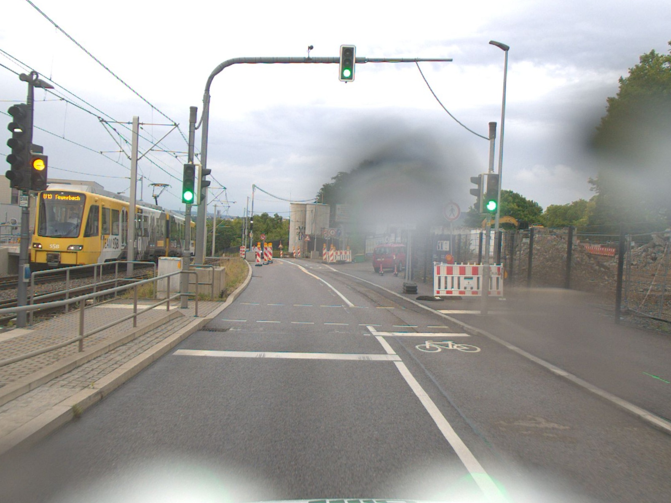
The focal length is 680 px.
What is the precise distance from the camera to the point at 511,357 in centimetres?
968

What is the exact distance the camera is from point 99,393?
6.45 metres

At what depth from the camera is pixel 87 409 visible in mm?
6035

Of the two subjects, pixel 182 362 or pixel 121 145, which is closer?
pixel 182 362

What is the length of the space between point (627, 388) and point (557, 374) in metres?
1.09

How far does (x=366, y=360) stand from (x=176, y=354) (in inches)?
103

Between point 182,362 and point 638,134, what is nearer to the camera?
point 182,362

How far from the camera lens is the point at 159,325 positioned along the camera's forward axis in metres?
11.3

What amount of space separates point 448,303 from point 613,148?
63685 millimetres

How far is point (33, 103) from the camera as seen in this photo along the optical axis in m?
11.9

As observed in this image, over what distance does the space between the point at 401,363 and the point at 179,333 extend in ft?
12.2

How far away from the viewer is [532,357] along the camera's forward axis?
31.2 ft

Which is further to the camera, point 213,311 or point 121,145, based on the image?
point 121,145

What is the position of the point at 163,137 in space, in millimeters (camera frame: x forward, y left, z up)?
(33796, 8587, 5409)

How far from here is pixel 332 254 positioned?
58.7 meters

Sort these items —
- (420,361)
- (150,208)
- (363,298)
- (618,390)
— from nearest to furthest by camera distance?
1. (618,390)
2. (420,361)
3. (363,298)
4. (150,208)

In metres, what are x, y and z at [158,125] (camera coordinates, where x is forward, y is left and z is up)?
(33.81, 8.82, 5.99)

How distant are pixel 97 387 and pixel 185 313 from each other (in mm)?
7224

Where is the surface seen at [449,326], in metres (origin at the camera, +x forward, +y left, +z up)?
(13.77, -2.30, -1.44)

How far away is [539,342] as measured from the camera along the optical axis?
10.8 m

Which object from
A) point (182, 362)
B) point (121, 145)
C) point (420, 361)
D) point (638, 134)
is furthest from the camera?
point (638, 134)

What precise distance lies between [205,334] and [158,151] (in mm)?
24053

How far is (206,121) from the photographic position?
19.2m
